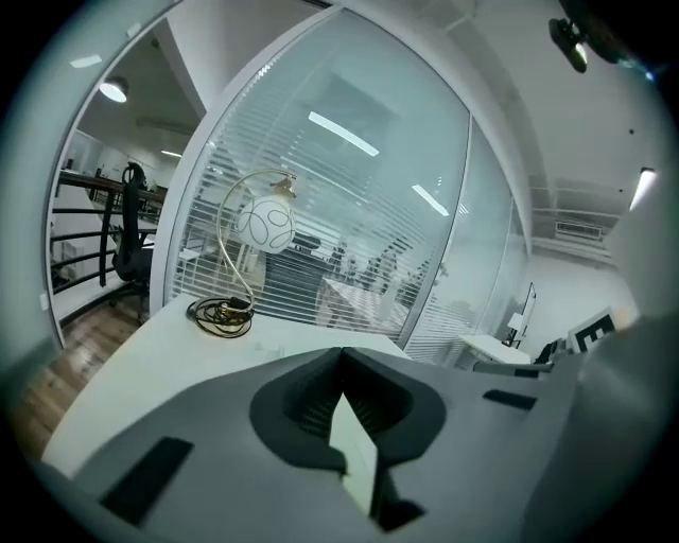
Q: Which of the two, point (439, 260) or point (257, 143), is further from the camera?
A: Point (439, 260)
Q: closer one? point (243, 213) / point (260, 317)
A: Point (243, 213)
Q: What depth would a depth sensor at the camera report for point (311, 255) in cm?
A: 50.2 cm
